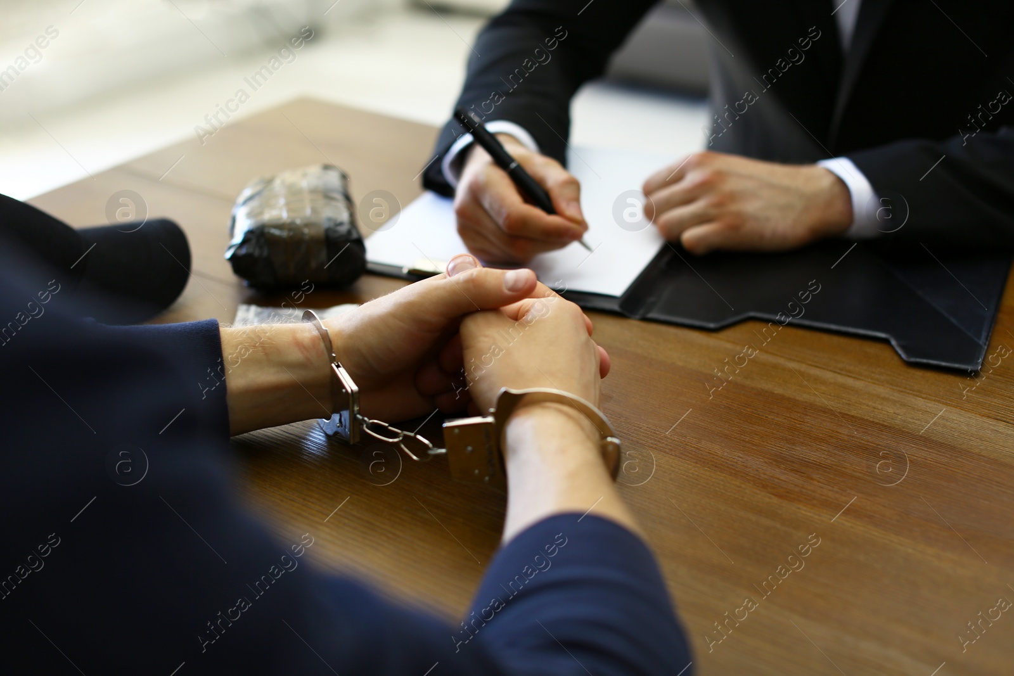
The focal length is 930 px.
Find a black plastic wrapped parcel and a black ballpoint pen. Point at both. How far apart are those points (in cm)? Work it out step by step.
Black plastic wrapped parcel: at (296, 230), depth ≈ 63.0 cm
Black ballpoint pen: at (507, 163), depth ≈ 68.0 cm
Difference across the image ≈ 15.3 cm
Depth difference = 68.0 − 63.0 = 5.0 cm
Straight-line distance = √(difference across the image² + depth difference²) = √(15.3² + 5.0²) = 16.1 cm
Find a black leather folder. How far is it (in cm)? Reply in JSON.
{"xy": [846, 296], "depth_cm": 63.8}
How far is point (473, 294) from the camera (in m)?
0.53
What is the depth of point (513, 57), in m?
0.86
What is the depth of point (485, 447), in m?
0.49
